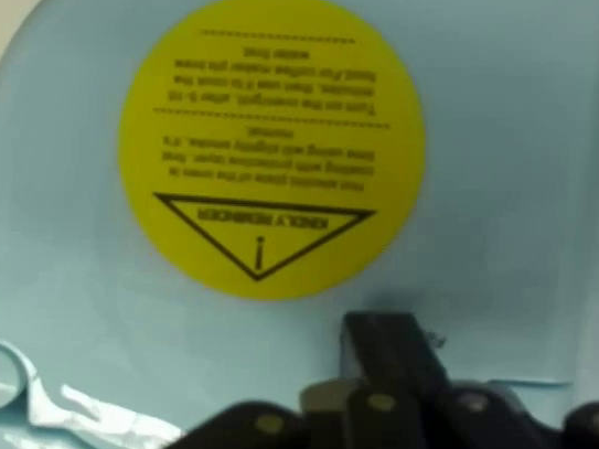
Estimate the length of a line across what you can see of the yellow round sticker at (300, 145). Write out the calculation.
Actual size ≈ 6.5 cm
Endpoints: (119, 145), (423, 145)
Apparent size = 423 − 119 = 304 px
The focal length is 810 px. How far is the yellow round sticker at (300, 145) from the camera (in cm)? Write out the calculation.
Distance from the camera = focal length × actual size / apparent size = 810 × 6.5 / 304 = 17.3 cm
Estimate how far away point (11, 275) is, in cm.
18.5
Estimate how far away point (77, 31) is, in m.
0.173
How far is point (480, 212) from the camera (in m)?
0.172
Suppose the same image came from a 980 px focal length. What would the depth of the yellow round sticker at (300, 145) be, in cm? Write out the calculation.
Distance from the camera = focal length × actual size / apparent size = 980 × 6.5 / 304 = 21.0 cm
